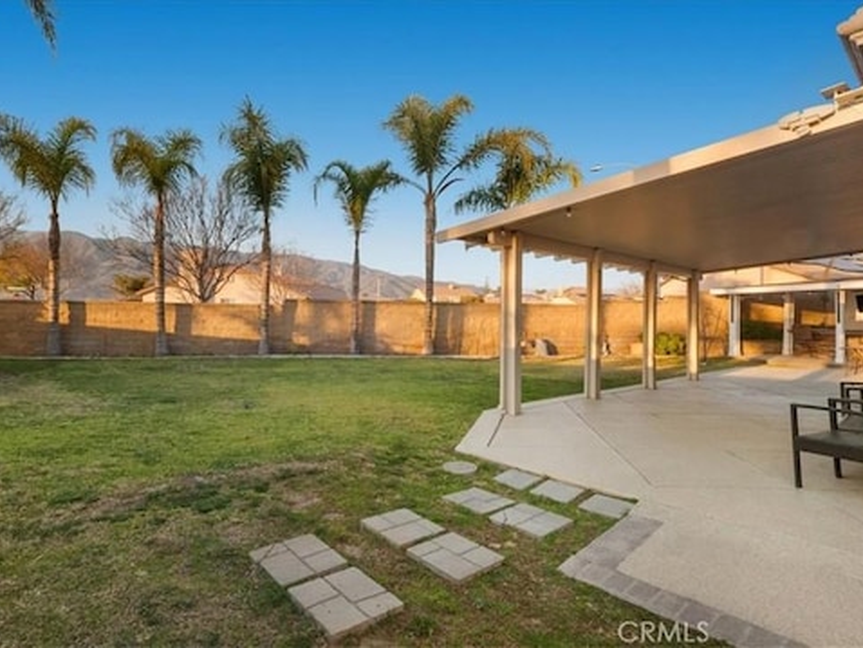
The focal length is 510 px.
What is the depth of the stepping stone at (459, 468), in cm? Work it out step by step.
Edge pixels: (441, 468), (477, 468)
Real size ~ 31.3 cm
Size in pixels = 477 - 441 = 36 px
Depth = focal length * real size / size in pixels = 510 * 31.3 / 36 = 443.4 cm
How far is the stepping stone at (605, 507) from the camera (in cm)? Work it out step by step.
Edge pixels: (583, 500), (629, 512)
Real size ~ 32.8 cm
Size in pixels = sqrt((629 - 583)**2 + (512 - 500)**2) = 48 px
Depth = focal length * real size / size in pixels = 510 * 32.8 / 48 = 348.5 cm
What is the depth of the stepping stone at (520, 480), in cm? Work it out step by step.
Edge pixels: (493, 479), (542, 477)
Real size ~ 39.5 cm
Size in pixels = sqrt((542 - 493)**2 + (479 - 477)**2) = 49 px
Depth = focal length * real size / size in pixels = 510 * 39.5 / 49 = 411.1 cm
